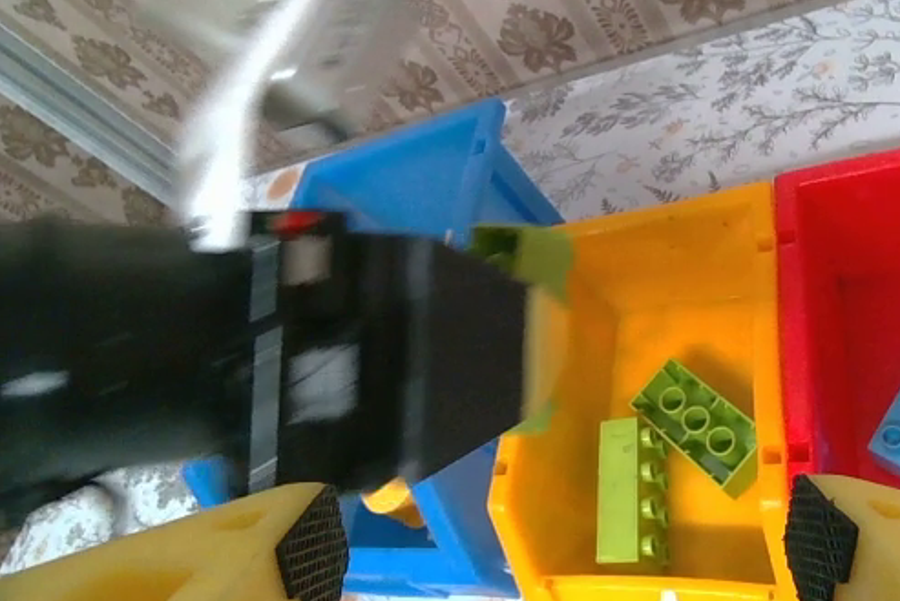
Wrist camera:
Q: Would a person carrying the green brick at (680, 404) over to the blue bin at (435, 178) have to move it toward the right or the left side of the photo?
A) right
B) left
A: B
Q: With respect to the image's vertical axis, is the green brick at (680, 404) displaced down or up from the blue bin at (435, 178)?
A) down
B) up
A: A
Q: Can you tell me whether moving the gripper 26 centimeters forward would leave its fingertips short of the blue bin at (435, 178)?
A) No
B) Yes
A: B
